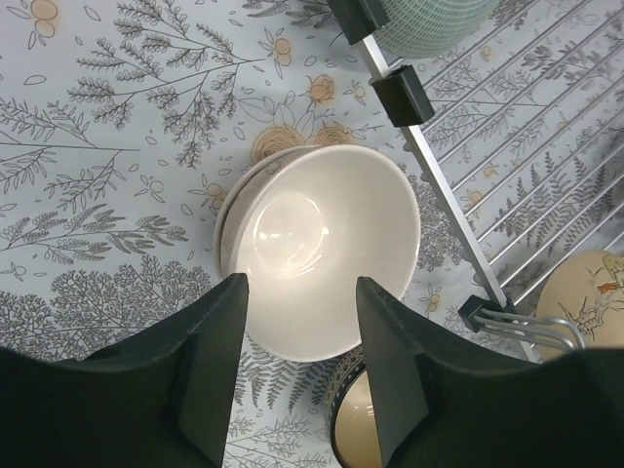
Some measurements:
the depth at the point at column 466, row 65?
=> 30.2 centimetres
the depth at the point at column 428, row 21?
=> 20.3 centimetres
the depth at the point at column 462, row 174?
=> 32.1 centimetres
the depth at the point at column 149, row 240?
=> 25.4 centimetres
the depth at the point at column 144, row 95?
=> 23.6 centimetres
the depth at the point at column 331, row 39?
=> 26.5 centimetres
